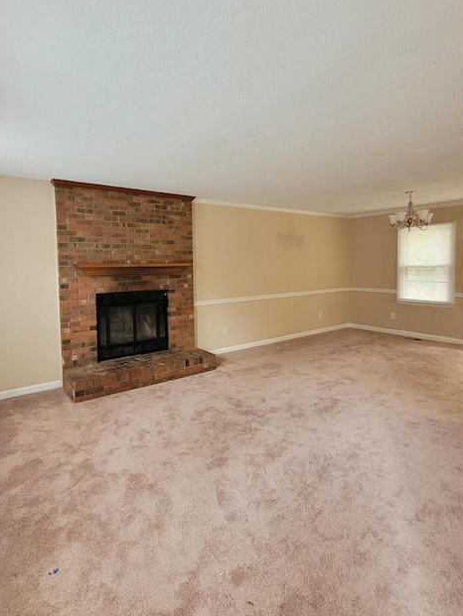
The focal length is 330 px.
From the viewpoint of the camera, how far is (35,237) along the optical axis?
3469 mm

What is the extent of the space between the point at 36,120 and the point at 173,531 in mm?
2644

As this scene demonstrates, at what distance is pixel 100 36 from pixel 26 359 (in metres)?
3.42

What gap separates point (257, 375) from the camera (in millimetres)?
4405

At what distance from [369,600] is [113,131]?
9.71ft

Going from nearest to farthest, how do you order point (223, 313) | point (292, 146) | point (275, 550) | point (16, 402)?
point (275, 550), point (292, 146), point (16, 402), point (223, 313)

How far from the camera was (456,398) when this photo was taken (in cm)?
381

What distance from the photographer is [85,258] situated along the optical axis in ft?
12.5

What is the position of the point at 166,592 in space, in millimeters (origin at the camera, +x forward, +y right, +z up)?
(1567, -302, -1245)

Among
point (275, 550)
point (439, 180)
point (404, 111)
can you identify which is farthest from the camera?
point (439, 180)

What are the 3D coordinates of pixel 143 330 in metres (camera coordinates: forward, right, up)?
(4.47, -1.23, -0.29)

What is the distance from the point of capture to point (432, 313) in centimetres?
637

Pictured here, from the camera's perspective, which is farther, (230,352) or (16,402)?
(230,352)

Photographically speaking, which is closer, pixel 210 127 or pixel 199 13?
pixel 199 13

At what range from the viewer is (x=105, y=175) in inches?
132

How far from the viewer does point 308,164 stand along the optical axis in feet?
10.6

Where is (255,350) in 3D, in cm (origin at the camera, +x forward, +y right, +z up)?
(564, 36, -67)

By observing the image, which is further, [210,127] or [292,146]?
[292,146]

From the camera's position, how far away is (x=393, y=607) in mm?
1588

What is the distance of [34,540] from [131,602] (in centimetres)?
67

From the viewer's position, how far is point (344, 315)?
7.54 metres

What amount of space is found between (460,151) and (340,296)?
4.48 meters

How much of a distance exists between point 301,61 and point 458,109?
4.28 feet
